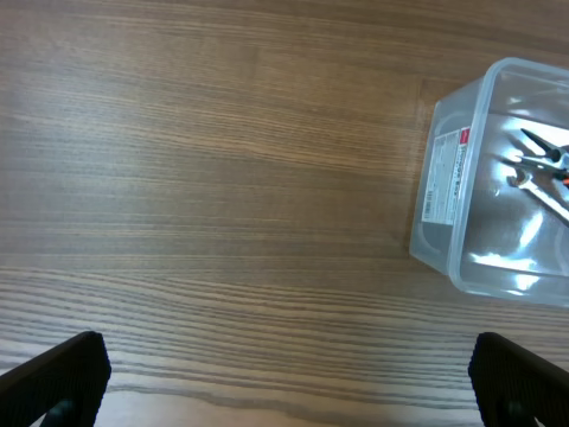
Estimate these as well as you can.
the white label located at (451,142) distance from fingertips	300 mm
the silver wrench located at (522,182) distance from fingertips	405 mm
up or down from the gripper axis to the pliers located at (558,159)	down
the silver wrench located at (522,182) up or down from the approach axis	down
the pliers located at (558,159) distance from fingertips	438 mm
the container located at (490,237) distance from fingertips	378 mm
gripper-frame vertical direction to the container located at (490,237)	down
